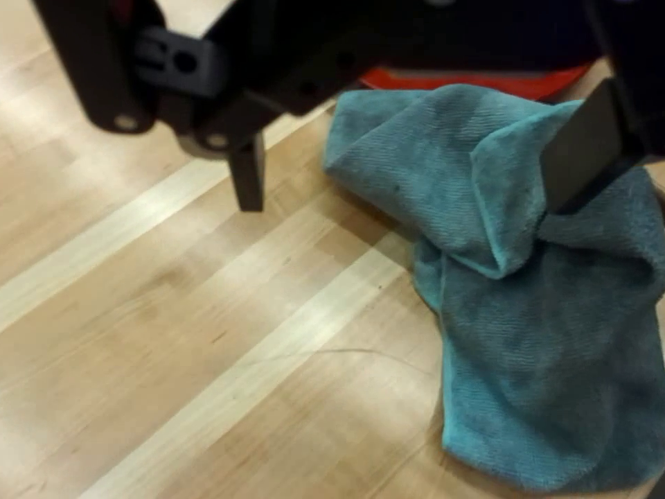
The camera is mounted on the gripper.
[request] How much distance separates the camera from the point at [427, 291], in centimetres?
[reply] 24.4
[request] how much deeper in the frame is the point at [309, 155] than the point at [562, 411]
[centimetres]
[reply] 5.9
[request] how far away is the point at [435, 164] from the camera in this shot
[centimetres]
[reply] 23.0
[request] Need depth of the point at [492, 425] from the camera. [centimetres]
[reply] 21.7
[request] What's the distance to the point at [460, 147] from the camera position, in centimetres?
[reply] 22.8
[request] what is distance of the point at [577, 394] to the camera
[centimetres]
[reply] 21.4
[request] How distant is the point at [309, 155] from the point at [435, 164], in centimetres?
[reply] 7.4
[request] For the log: distance between the point at [427, 291] and the point at [492, 425], in centimetres?
[reply] 6.4
